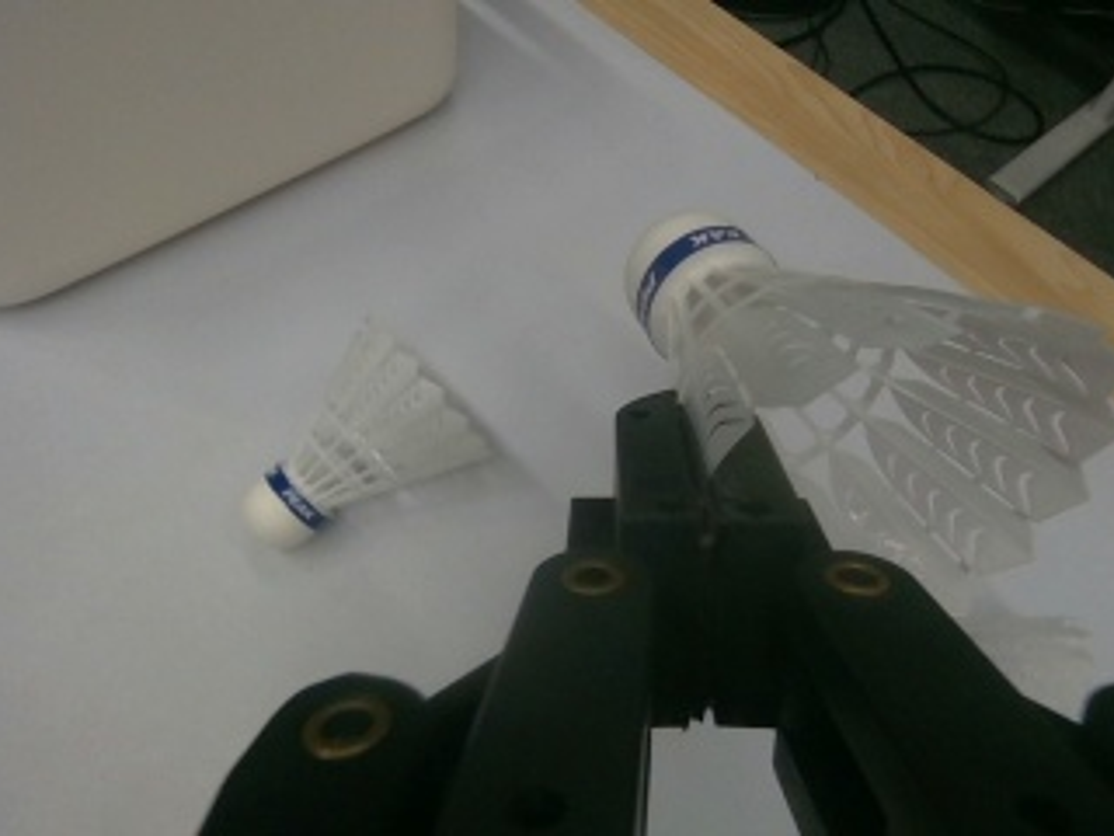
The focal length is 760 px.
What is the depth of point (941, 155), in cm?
140.8
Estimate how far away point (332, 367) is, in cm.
30.1
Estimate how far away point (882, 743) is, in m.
0.053
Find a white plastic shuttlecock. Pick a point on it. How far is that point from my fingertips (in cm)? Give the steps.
Where the fingertips would meet: pixel (664, 461), depth ≈ 11.2 cm
White plastic shuttlecock: pixel (391, 437), depth ≈ 24.3 cm
Forward = object depth - fingertip depth = 24.3 - 11.2 = 13.1 cm
Right of the fingertips ≈ -7.7 cm
Down from the fingertips ≈ 0.0 cm
Straight-line distance = √(forward² + right² + down²) = √(13.1² + (-7.7)² + 0.0²) = 15.2 cm
